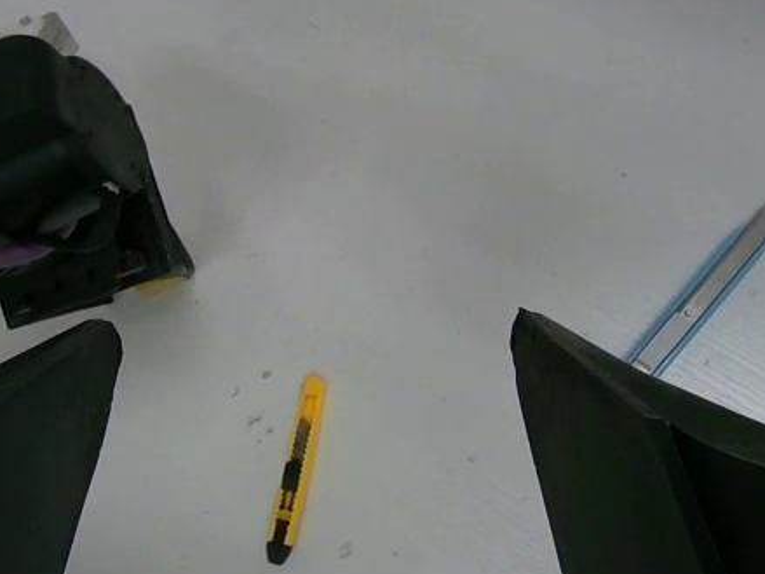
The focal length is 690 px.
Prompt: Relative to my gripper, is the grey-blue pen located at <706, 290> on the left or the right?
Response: Right

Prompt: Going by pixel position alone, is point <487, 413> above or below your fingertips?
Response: Below

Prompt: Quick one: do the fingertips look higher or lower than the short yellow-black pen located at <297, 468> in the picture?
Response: Higher

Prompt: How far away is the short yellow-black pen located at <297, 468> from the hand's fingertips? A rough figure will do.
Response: 26 cm

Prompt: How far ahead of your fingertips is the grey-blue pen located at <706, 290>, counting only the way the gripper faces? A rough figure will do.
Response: 13 cm

